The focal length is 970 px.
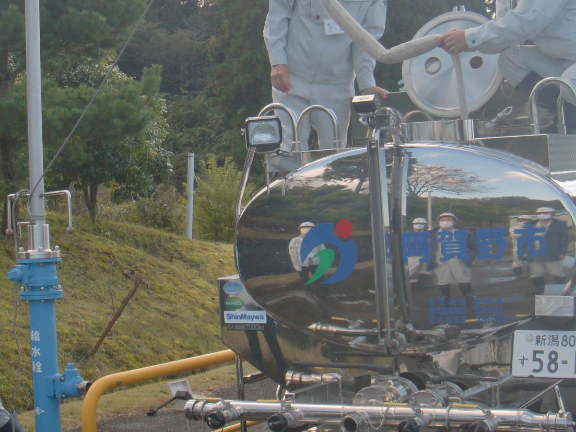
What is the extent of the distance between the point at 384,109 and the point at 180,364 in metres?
2.31

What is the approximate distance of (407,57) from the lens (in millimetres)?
5282

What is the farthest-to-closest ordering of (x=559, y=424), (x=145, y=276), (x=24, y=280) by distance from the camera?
(x=145, y=276)
(x=24, y=280)
(x=559, y=424)

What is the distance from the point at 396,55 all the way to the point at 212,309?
11638 mm

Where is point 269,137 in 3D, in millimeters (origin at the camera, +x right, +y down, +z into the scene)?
(-99, -410, 5039)

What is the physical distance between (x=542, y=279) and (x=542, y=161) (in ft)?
2.23

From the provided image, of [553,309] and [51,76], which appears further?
[51,76]

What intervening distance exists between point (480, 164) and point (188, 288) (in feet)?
43.6

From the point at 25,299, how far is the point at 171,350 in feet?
24.4

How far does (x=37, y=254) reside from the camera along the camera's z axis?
21.1ft

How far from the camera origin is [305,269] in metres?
4.60

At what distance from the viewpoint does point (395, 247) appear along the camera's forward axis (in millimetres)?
4296

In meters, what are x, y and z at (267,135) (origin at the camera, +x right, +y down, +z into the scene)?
(-0.11, -0.42, 5.04)

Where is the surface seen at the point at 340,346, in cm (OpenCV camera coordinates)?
(25, 62, 468)

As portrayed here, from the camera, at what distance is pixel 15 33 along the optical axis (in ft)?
49.0

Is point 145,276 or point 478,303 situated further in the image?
point 145,276

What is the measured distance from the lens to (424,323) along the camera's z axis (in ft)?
14.2

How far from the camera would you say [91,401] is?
518 centimetres

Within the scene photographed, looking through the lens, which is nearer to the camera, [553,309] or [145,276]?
[553,309]

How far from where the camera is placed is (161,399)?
10307 millimetres

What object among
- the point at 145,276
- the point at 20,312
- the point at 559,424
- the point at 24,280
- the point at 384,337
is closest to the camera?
the point at 559,424

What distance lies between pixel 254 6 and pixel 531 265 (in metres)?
31.3

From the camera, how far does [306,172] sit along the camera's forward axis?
15.3 ft
